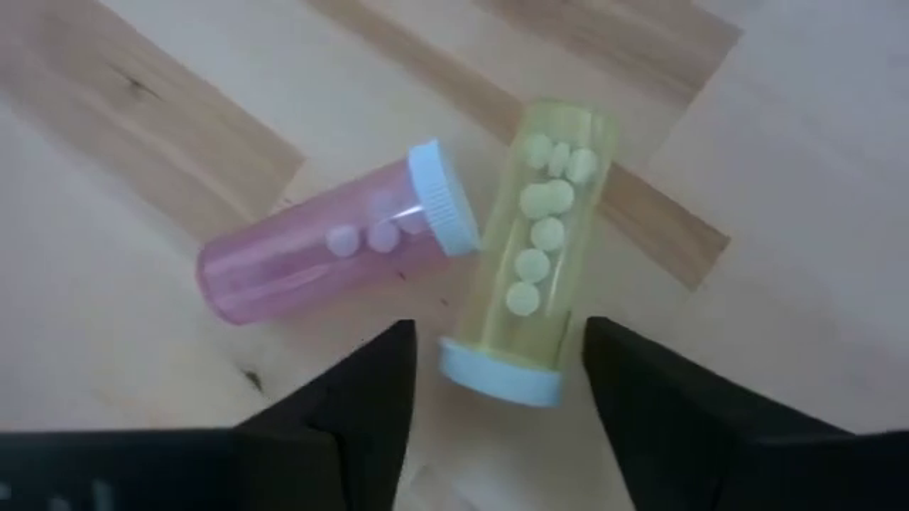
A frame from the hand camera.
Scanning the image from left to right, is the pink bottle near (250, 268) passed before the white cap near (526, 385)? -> Yes
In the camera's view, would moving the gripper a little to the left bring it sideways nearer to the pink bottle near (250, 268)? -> Yes
